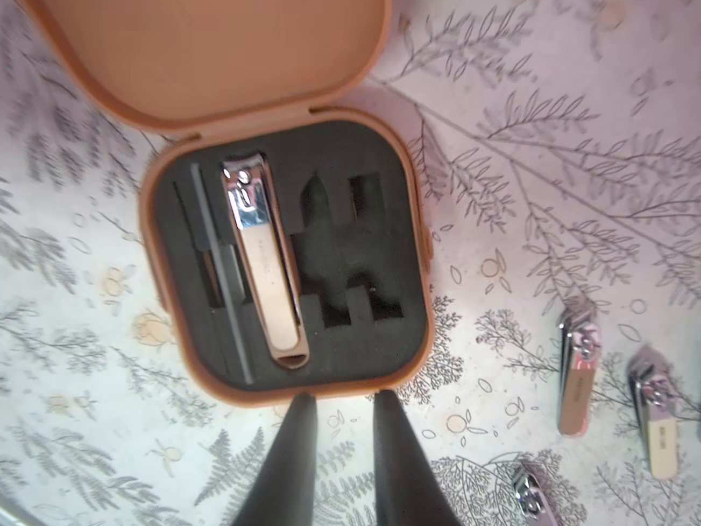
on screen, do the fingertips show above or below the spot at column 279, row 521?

The fingertips appear above the spot at column 279, row 521 in the frame.

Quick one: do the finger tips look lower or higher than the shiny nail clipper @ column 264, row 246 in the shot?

The finger tips are lower in the shot.

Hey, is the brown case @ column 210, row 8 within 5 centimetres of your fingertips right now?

no

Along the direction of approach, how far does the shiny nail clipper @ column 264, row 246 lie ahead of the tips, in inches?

About 2.3 inches, forward only.

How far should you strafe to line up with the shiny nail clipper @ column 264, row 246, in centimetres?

I'd say 3.2 centimetres to the left.

